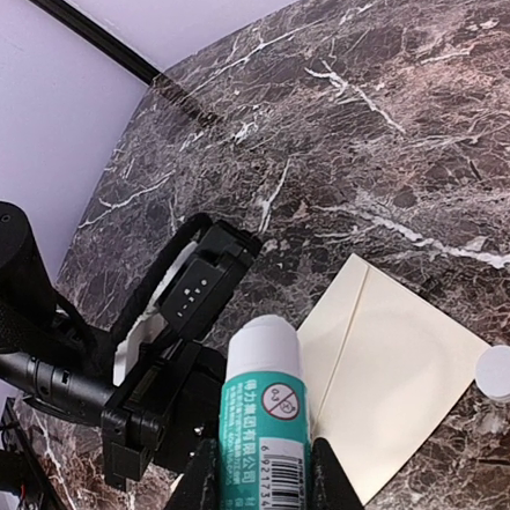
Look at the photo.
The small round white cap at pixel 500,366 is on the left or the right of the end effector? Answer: Right.
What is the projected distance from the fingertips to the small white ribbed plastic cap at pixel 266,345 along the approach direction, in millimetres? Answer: 22 millimetres.
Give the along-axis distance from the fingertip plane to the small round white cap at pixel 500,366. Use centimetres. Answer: 4.9 centimetres.
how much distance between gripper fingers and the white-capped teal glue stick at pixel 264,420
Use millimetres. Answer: 14 millimetres.
